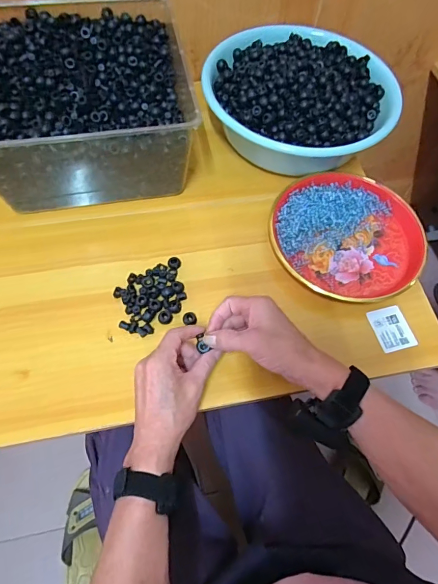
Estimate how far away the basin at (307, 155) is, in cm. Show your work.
Edges: (206, 101), (403, 101)
Physical size ~ 31.5 cm
Size in the image = 403 - 206 = 197 px
Focal length ~ 390 px
Distance from the camera = focal length * physical size / size in the image = 390 * 31.5 / 197 = 62.4 cm
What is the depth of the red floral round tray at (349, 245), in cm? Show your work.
Edges: (269, 236), (425, 236)
Physical size ~ 22.7 cm
Size in the image = 425 - 269 = 156 px
Distance from the camera = focal length * physical size / size in the image = 390 * 22.7 / 156 = 56.8 cm
